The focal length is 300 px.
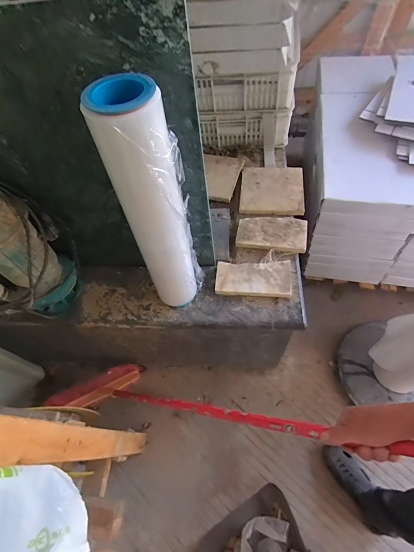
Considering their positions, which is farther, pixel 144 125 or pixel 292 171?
pixel 292 171

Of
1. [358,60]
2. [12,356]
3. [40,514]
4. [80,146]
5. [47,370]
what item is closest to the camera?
[40,514]

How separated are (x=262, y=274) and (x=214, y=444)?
2.313 ft

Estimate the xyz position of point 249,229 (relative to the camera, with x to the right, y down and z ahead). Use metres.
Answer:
(0.129, -0.143, 0.914)

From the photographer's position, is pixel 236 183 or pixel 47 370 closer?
pixel 236 183

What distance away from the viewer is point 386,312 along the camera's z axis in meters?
1.377

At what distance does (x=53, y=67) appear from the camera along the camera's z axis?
1.508ft

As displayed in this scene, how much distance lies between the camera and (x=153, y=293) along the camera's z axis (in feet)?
2.770

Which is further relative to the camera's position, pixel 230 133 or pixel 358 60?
pixel 358 60

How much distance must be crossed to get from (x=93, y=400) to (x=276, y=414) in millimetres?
673

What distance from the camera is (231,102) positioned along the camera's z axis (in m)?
1.047

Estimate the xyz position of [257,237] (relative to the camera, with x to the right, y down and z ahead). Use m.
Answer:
(0.151, -0.114, 0.893)

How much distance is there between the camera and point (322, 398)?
1.179m

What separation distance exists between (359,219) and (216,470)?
3.351ft

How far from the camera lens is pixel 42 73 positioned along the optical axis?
1.535ft

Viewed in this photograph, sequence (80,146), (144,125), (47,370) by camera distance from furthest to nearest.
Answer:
(47,370) > (80,146) > (144,125)

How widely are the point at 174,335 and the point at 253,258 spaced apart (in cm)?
33.7

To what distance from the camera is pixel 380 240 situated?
3.561 feet

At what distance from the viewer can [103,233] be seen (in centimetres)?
78.8

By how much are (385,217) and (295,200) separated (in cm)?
31.1

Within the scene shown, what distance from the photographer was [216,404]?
3.846 ft

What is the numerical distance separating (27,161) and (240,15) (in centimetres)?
68.0

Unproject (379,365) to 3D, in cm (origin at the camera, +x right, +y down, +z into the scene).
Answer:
(63.3, 33.0, 110.0)
